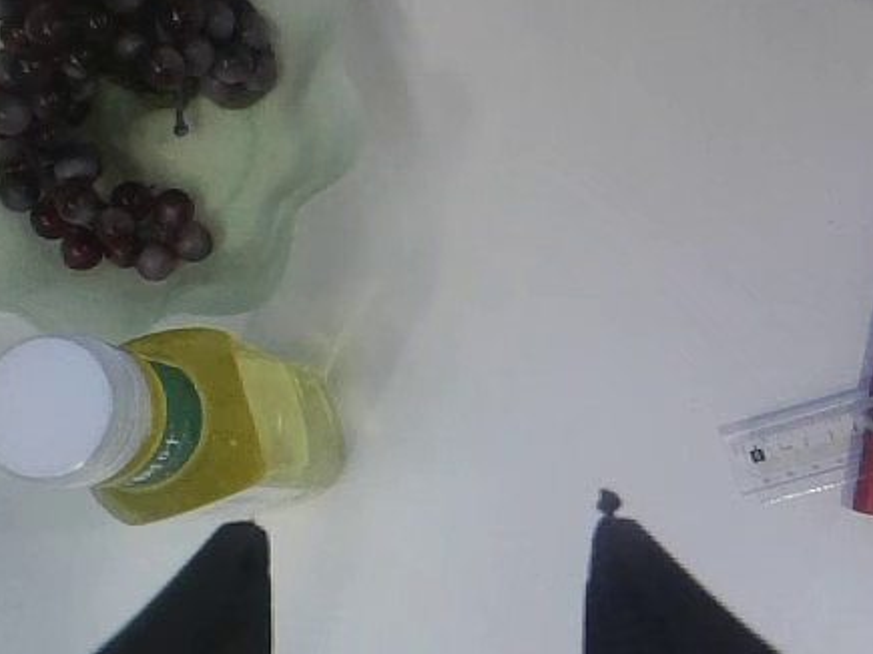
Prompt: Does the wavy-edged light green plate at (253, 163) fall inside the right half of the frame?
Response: no

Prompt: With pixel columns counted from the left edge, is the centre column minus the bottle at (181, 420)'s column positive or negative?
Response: positive

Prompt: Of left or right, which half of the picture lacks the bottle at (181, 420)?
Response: right

